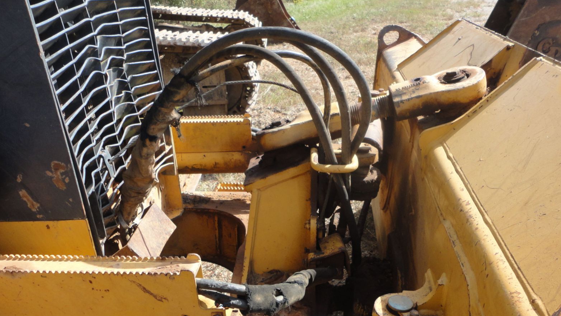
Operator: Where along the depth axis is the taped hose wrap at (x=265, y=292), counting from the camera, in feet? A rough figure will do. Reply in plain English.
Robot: Looks like 6 ft.
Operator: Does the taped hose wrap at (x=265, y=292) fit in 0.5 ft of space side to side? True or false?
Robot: True.
